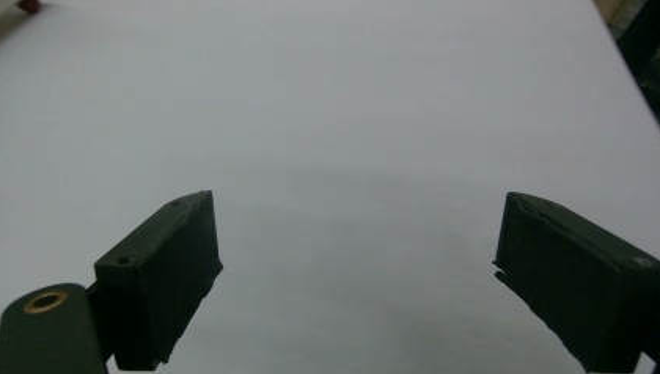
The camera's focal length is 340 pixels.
how much further back is pixel column 392, row 68 compared to pixel column 286, row 208
In metres, please. Digits only.
0.060
Which is farther from the spot the photo was taken from, pixel column 436, row 322 or pixel column 220, row 156?
pixel column 220, row 156
Between pixel column 395, row 289 and pixel column 194, row 123, how much farther out is the latter? In metres, please. Digits only.
0.068
how far away is pixel column 137, row 145 from the camera in this shot
In metres, please. Digits only.
0.197
